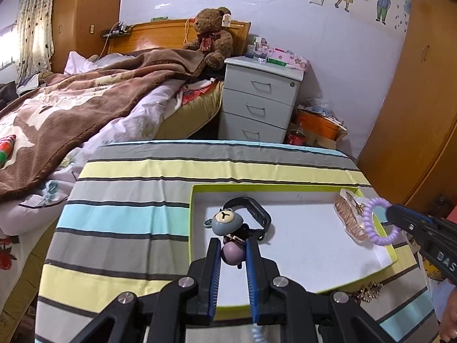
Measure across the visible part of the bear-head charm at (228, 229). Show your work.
Physical size ~ 3.5 cm
Edges: (219, 211), (244, 260)
Apparent size = sqrt((244 - 219)**2 + (260 - 211)**2) = 55 px
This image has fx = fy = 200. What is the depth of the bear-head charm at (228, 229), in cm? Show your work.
Depth = focal length * physical size / apparent size = 200 * 3.5 / 55 = 12.7 cm
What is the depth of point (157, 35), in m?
1.200
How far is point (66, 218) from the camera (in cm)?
21.0
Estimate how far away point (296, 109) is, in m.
1.148
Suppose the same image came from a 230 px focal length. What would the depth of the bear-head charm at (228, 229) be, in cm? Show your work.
Depth = focal length * physical size / apparent size = 230 * 3.5 / 55 = 14.6 cm
